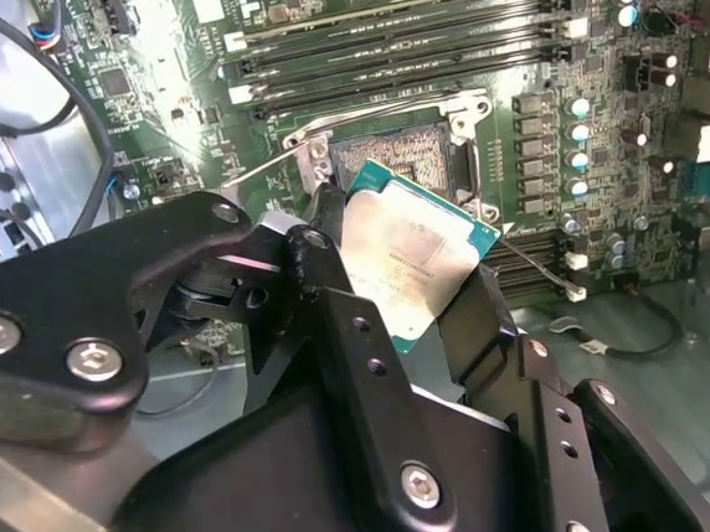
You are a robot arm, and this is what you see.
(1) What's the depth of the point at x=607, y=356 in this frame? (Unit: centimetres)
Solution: 24.6cm
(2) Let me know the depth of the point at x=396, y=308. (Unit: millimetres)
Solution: 151mm
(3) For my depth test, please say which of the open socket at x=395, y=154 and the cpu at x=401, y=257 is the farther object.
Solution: The open socket
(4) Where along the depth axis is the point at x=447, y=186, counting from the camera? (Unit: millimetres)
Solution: 255mm
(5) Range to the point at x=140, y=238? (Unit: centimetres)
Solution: 8.6cm
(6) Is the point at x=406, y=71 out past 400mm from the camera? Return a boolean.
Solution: False
